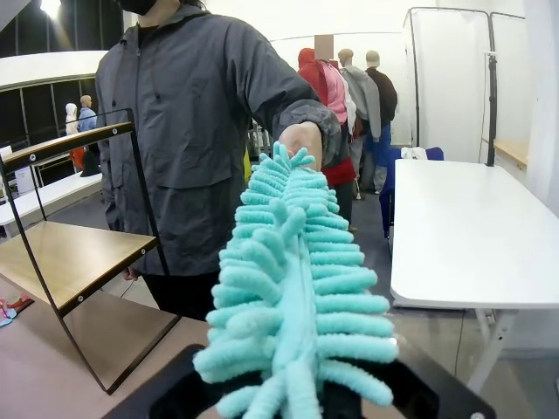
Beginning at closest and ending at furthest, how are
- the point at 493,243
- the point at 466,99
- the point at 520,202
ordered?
the point at 493,243, the point at 520,202, the point at 466,99

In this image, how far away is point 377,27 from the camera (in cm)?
388.8

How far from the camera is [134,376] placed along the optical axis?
1.312 feet

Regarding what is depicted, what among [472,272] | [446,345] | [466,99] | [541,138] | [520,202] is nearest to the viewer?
[472,272]

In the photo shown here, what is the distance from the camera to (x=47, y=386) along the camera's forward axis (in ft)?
1.20

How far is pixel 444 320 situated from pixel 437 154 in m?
1.09

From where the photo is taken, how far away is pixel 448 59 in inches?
124.27

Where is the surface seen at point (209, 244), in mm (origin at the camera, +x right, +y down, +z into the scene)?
(-139, 55, 671)

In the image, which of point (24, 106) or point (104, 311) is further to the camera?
point (24, 106)

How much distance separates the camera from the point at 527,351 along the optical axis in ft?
3.47

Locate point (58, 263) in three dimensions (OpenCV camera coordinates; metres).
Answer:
(-0.330, 0.068, 0.409)

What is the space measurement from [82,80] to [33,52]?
1.29 metres

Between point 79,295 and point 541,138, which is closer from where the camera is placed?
point 79,295

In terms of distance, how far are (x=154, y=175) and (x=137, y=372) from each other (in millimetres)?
381

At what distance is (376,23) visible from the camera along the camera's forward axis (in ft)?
12.66

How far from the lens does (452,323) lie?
140.8cm

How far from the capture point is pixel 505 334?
46.2 centimetres

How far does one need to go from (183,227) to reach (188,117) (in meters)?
0.23

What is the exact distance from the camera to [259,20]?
4400 mm

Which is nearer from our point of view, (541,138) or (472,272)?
(472,272)

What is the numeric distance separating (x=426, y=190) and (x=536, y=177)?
0.69m

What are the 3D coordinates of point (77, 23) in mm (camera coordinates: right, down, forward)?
(-3618, -3602, 4245)

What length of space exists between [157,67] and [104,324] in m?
0.51
